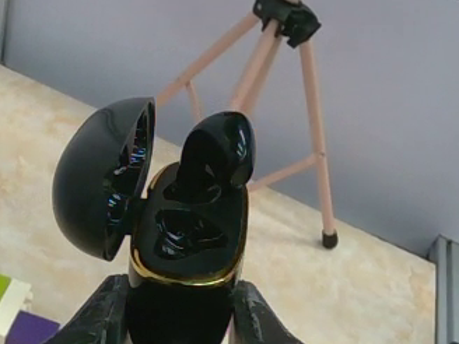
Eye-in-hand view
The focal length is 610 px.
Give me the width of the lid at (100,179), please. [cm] About 1.8 cm.
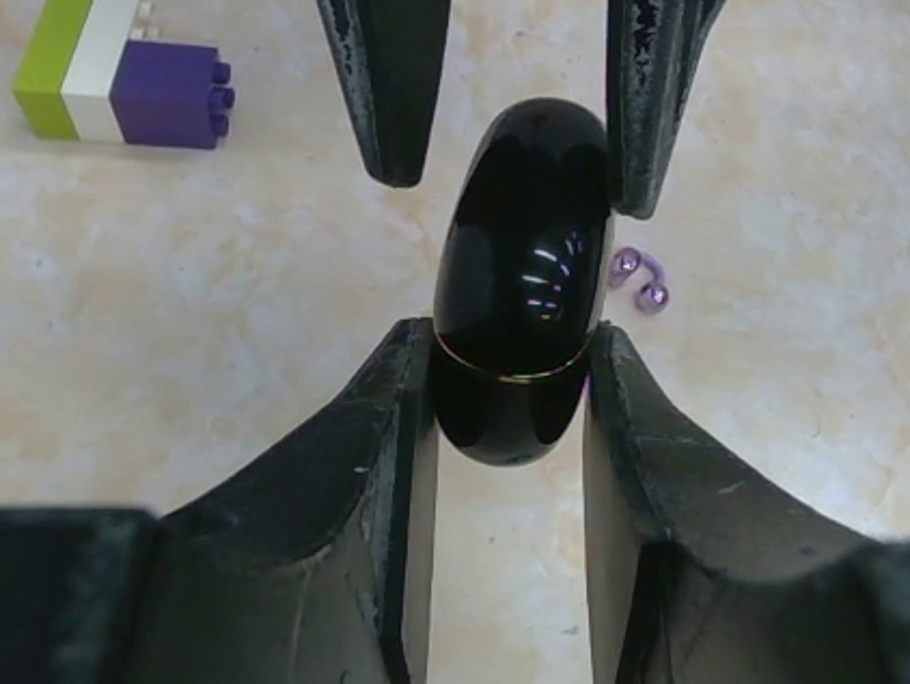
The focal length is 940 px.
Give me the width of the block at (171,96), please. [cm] About 4.8 cm.
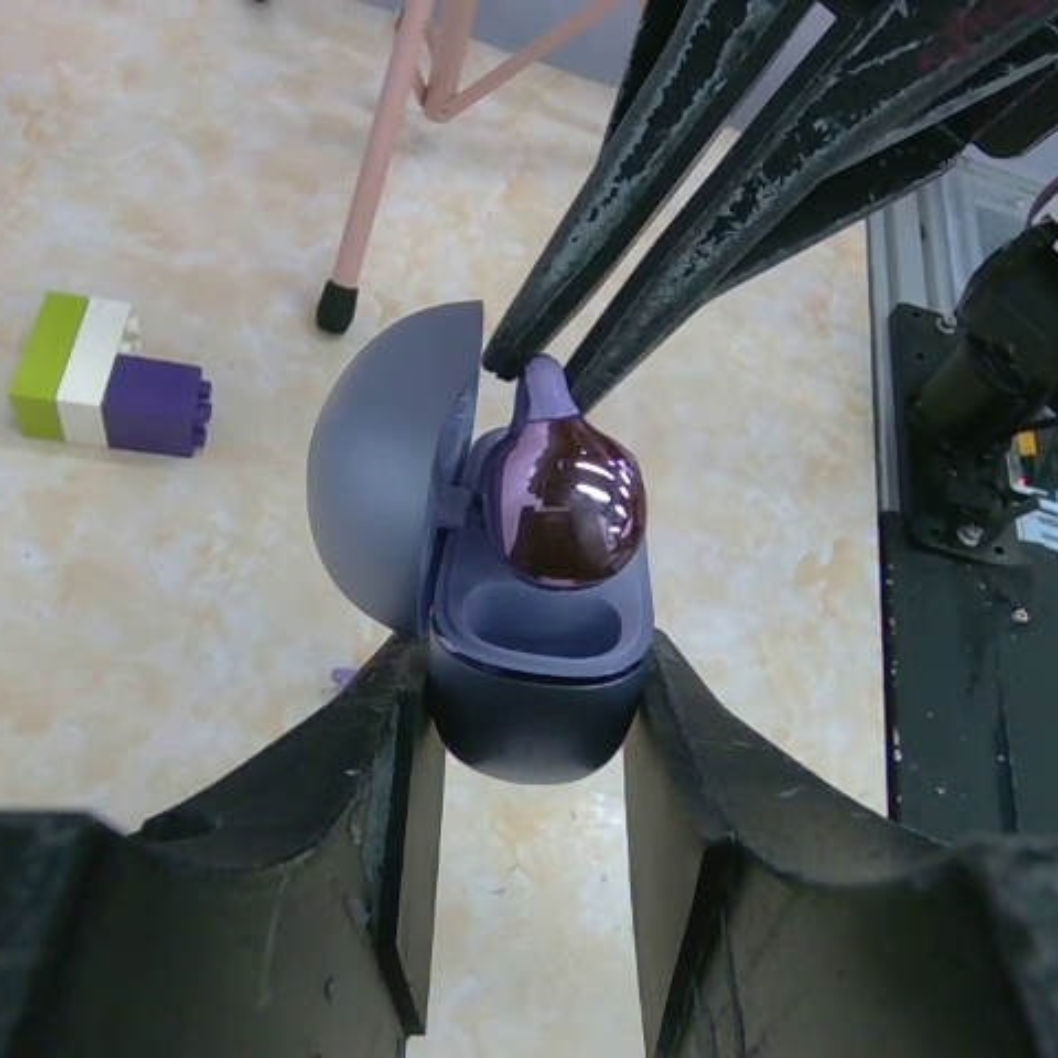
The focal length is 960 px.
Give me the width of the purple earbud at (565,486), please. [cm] About 1.7 cm.
